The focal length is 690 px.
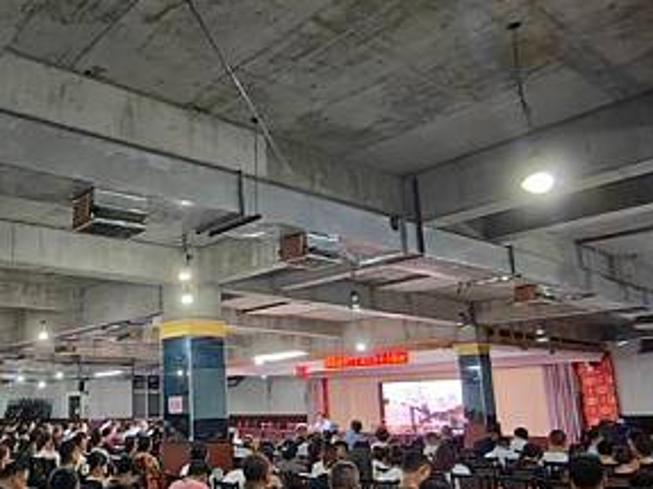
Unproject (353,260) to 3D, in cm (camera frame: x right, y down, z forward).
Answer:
(22, 17, 723)

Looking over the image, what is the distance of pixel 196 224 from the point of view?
580 cm

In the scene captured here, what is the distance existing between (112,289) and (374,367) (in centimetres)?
1312

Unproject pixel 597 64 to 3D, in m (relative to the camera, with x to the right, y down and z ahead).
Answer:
(1.87, -1.28, 5.35)

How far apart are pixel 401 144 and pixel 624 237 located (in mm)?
5630

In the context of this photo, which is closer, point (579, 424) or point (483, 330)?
point (483, 330)

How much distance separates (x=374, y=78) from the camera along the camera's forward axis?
5.19 metres

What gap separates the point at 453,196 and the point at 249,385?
1022 inches

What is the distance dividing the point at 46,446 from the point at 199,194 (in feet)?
27.7

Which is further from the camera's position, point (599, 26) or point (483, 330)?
point (483, 330)

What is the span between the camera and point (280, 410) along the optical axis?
31.1 metres

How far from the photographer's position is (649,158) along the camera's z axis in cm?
583

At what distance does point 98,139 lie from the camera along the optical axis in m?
4.74

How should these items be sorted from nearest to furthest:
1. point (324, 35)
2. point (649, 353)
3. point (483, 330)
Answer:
point (324, 35) → point (483, 330) → point (649, 353)

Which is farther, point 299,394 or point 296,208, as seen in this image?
point 299,394

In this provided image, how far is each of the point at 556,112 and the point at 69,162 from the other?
4.00 m

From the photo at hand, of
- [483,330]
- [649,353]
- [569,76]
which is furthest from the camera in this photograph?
[649,353]

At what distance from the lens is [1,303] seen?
11598 mm

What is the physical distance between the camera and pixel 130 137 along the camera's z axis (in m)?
4.92

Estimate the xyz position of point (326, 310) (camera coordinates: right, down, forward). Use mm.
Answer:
(-123, 1580, 16599)

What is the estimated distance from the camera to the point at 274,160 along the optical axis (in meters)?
6.08

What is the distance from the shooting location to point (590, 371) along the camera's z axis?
2239 centimetres

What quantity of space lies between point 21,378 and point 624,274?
24.4 meters
